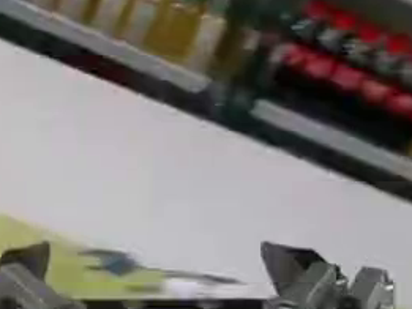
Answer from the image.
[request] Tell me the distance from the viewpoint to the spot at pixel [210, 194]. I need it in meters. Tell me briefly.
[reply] Looks like 0.470 meters.
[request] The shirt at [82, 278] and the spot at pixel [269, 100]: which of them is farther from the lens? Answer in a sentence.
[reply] The spot at pixel [269, 100] is the more distant one.
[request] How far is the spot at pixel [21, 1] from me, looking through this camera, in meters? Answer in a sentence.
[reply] The depth is 1.009 meters.
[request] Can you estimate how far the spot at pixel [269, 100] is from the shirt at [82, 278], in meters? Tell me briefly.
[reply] About 0.955 meters, straight-line.
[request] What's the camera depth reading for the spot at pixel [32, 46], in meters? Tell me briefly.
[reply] Somewhere near 1.241 meters.
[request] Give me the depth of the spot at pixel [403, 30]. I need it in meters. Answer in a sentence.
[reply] The spot at pixel [403, 30] sits about 1.500 meters away.
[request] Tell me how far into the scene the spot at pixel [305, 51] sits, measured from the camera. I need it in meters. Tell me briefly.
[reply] About 1.172 meters from the camera.
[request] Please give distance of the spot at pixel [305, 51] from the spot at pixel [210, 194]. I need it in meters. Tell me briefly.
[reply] Straight line: 0.778 meters.
